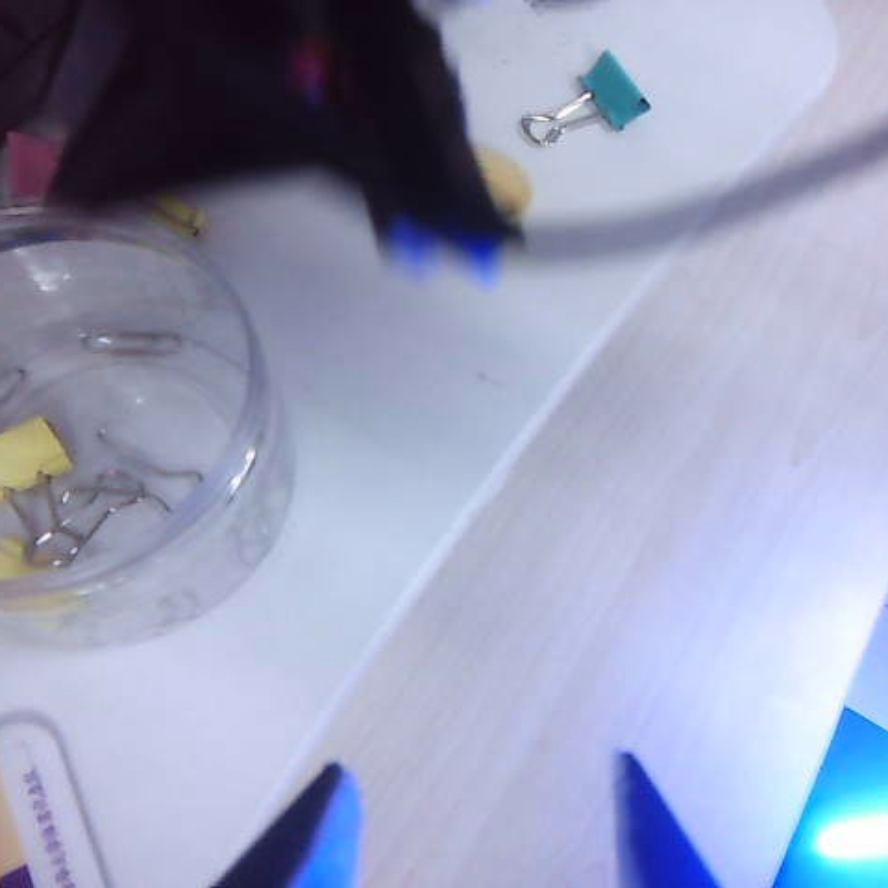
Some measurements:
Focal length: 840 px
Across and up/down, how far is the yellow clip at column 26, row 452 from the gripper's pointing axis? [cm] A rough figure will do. left: 15; down: 4
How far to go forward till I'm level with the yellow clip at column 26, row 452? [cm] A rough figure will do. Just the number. 14
